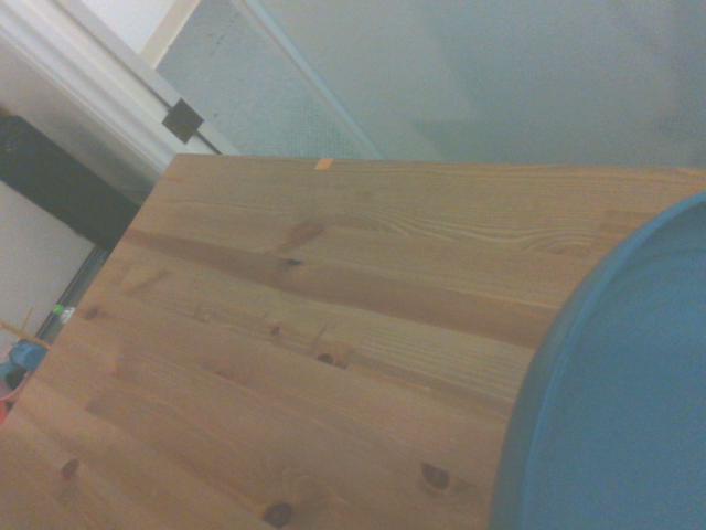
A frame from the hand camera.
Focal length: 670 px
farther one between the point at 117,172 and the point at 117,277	point at 117,172
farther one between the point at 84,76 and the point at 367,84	point at 84,76
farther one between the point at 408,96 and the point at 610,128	point at 408,96
